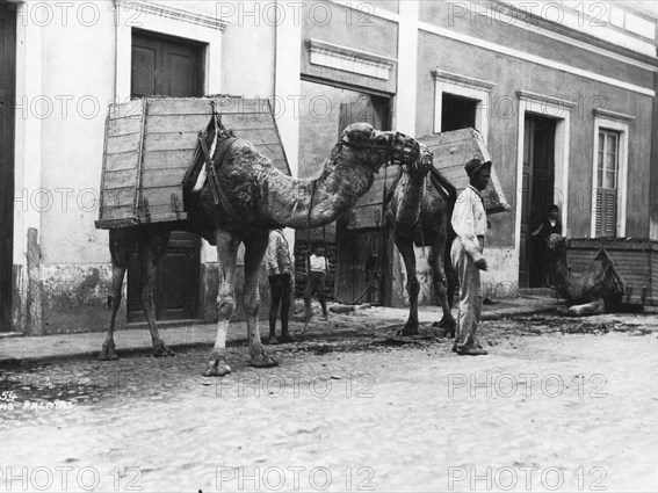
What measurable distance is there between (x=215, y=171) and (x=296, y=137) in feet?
15.8

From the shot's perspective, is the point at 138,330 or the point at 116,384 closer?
the point at 116,384

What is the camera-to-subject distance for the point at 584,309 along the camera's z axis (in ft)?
41.8

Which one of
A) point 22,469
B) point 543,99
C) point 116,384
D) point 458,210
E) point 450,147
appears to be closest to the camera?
point 22,469

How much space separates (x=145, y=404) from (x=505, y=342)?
5.13 m

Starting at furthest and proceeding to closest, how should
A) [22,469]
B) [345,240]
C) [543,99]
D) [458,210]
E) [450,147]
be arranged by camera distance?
[543,99]
[345,240]
[450,147]
[458,210]
[22,469]

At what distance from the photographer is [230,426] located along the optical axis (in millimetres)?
4985

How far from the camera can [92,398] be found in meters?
5.82

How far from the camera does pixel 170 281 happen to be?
10080 millimetres

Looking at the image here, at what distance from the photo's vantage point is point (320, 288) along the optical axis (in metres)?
9.77

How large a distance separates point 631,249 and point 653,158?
699cm

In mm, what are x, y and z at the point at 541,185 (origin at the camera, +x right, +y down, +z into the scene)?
(4555, -1320, 16512)

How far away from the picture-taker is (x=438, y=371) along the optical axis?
23.4 feet

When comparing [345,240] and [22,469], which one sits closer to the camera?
[22,469]

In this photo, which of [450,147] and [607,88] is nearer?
[450,147]

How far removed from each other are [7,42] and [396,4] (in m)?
6.66

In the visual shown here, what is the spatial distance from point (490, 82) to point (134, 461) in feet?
39.6

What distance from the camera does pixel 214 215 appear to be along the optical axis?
689cm

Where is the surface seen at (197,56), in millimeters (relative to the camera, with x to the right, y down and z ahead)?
(-1767, -2565, 10376)

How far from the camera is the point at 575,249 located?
45.2ft

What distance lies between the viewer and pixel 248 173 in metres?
6.73

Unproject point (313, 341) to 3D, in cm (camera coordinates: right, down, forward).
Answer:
(-18, 112, 902)

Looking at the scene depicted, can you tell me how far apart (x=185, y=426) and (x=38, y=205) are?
486 centimetres
